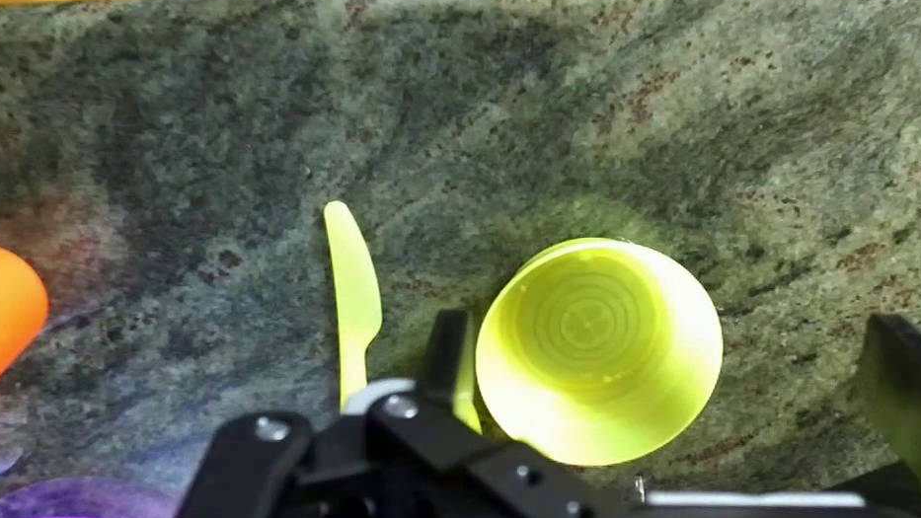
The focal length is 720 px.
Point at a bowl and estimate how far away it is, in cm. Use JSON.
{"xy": [599, 349], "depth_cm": 39.8}
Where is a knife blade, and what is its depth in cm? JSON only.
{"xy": [351, 292], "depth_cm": 37.8}
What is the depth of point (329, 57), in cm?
34.3
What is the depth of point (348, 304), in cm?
38.0
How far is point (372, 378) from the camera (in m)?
0.40
